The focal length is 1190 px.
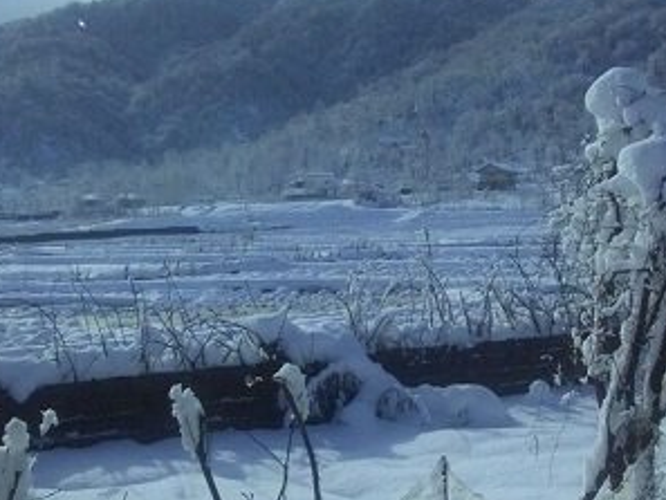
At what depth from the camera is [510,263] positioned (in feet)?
86.2

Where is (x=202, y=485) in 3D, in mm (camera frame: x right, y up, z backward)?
(-938, -1693, -8739)

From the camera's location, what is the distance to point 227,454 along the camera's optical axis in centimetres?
989

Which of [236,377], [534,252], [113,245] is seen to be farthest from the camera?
[113,245]

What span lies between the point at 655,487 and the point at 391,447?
452 centimetres

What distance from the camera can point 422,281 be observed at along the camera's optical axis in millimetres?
21986

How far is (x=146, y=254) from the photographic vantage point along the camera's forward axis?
1398 inches

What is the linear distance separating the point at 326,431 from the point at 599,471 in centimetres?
488

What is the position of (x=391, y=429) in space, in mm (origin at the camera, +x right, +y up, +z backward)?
(530, -1625, -10967)

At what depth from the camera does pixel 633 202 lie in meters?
5.80

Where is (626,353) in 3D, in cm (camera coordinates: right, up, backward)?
(151, -53, -616)

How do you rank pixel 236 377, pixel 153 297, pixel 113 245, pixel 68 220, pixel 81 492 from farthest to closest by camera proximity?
pixel 68 220 → pixel 113 245 → pixel 153 297 → pixel 236 377 → pixel 81 492

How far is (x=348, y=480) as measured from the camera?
8977 mm

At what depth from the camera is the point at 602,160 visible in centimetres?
626

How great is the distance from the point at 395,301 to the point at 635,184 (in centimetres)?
1386

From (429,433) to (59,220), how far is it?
51.9m

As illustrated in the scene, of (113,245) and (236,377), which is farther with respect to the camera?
(113,245)

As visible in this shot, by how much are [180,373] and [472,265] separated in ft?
55.3

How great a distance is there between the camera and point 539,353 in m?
13.2

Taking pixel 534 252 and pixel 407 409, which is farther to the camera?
pixel 534 252

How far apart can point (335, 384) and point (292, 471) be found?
207cm

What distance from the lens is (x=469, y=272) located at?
25058 mm

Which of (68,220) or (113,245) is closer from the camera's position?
(113,245)
